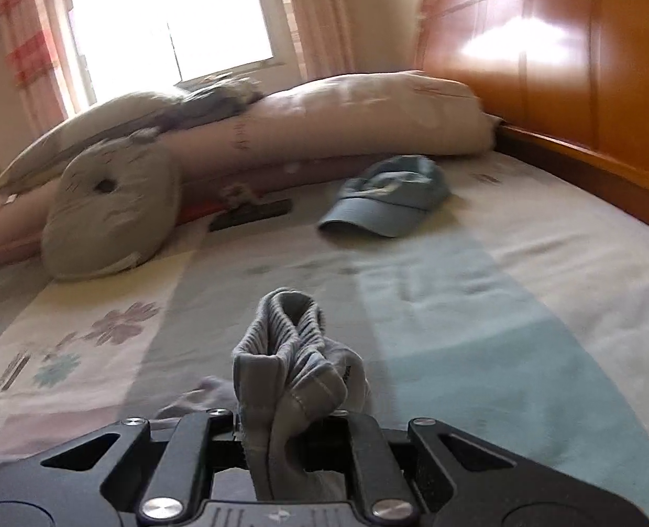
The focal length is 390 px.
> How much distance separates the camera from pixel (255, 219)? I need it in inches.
~28.1 inches
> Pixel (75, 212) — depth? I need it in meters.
~0.674 meters
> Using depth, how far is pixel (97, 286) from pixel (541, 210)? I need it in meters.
~0.751 meters
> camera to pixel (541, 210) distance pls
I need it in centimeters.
~55.3 centimeters
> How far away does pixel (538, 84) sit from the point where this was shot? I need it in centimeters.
~73.6 centimeters
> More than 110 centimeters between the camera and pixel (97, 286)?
No
